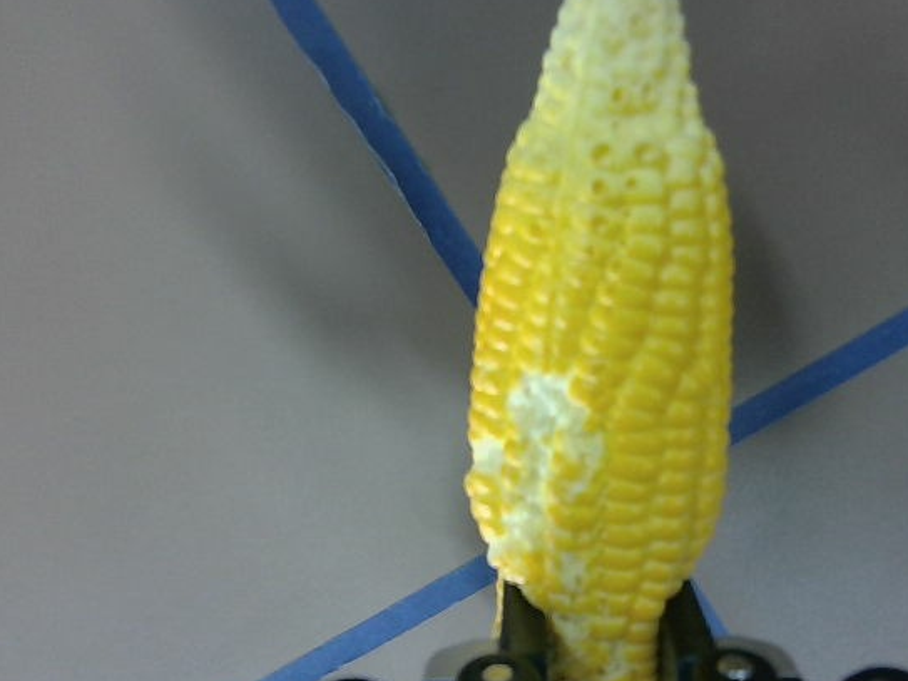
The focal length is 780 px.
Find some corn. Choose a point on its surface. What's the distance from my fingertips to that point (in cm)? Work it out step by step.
Where the fingertips would meet: at (593, 606), depth ≈ 16.0 cm
Corn: at (601, 357), depth ≈ 12.4 cm
Ahead = object depth − fingertip depth = 12.4 − 16.0 = -3.6 cm
Right of the fingertips ≈ -0.1 cm
Down from the fingertips ≈ -5.3 cm
Straight-line distance = √(ahead² + right² + down²) = √((-3.6)² + (-0.1)² + (-5.3)²) = 6.4 cm
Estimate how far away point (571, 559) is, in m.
0.13
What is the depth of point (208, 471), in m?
0.24
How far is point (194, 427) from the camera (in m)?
0.23
